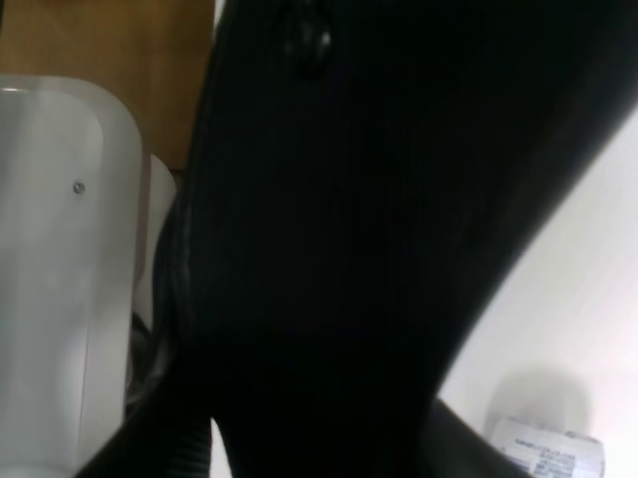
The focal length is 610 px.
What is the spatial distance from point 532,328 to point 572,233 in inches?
2.11

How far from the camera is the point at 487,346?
30.7 centimetres

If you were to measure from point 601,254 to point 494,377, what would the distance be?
85mm

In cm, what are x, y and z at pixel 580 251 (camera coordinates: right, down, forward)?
(13.1, 0.0, 31.6)

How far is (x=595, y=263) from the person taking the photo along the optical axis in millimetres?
316

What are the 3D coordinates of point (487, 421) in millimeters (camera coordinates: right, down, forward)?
(80, 83, 301)

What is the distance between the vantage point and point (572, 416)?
0.996 feet

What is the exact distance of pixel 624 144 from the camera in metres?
0.325

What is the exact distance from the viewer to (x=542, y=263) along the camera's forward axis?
12.38 inches

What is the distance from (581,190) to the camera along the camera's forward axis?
0.321m

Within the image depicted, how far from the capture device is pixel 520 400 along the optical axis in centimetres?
30.4

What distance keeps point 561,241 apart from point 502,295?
1.66 inches

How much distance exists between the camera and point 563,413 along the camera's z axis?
0.304 m

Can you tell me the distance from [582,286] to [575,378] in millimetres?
47

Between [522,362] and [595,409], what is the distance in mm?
42

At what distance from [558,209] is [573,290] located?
42 mm

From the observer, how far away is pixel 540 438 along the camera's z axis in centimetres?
27.2

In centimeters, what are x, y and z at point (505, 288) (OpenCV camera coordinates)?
(9.2, 1.8, 31.2)
